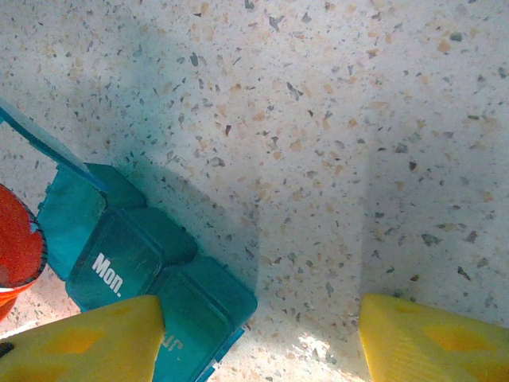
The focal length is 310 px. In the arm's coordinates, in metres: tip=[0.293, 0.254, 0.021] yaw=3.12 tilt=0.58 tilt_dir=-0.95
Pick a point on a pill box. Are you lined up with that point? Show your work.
Pill box: at (134, 270)
Where the gripper would land: (273, 296)
Offset right in the picture ≈ -0.039 m
Offset up in the picture ≈ 0.010 m
Picture right, in the arm's axes = (cos(yaw), sin(yaw)) = (cos(3.12), sin(3.12)) = (-1.000, 0.022)
Picture up, in the arm's axes = (-sin(yaw), cos(yaw)) = (-0.022, -1.000)
Move = offset right × picture right + offset up × picture up = -0.039 × (-1.000, 0.022) + 0.010 × (-0.022, -1.000) = (0.039, -0.011) m
Goal = tip + move = (0.293, 0.254) + (0.039, -0.011) = (0.332, 0.243) m
Distance to move = √(0.039² + (-0.011)²) = 0.041 m
Lined up (within 0.02 m)? 0.041 ≥ 0.02, so no
